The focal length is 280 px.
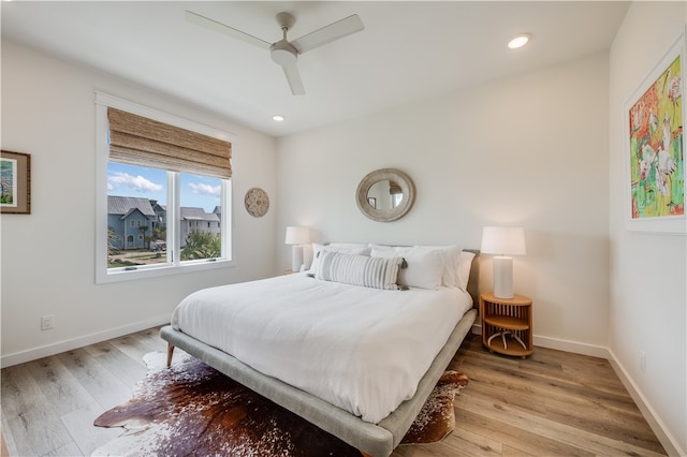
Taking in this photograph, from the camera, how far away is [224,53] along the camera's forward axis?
8.04 ft

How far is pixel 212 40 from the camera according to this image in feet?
7.48

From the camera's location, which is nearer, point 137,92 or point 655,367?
point 655,367

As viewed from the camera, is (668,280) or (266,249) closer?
(668,280)

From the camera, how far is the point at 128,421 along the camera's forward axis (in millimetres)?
1691

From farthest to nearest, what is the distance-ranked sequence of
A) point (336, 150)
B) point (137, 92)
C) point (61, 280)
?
1. point (336, 150)
2. point (137, 92)
3. point (61, 280)

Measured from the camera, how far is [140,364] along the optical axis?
2.39 meters

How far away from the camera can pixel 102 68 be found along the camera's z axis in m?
2.74

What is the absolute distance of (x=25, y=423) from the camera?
5.46ft

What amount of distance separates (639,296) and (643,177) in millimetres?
799

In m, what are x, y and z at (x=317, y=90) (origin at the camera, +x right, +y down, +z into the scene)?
(-0.30, -1.55, 3.13)

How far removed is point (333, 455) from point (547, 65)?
11.9 ft

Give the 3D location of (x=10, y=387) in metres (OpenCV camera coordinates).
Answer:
(-2.40, 1.15, 2.00)

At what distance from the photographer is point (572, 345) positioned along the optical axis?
2.60 meters

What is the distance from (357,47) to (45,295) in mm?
3548

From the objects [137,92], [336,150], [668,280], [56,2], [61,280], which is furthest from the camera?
[336,150]

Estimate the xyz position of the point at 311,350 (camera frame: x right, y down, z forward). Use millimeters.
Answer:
(-169, 649, 1481)

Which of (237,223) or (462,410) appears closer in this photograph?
(462,410)

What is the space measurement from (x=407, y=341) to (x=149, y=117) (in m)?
3.58

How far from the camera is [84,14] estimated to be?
6.68 feet

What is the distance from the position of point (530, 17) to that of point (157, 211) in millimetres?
4099

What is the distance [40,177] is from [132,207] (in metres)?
0.76

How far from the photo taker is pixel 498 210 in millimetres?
2910
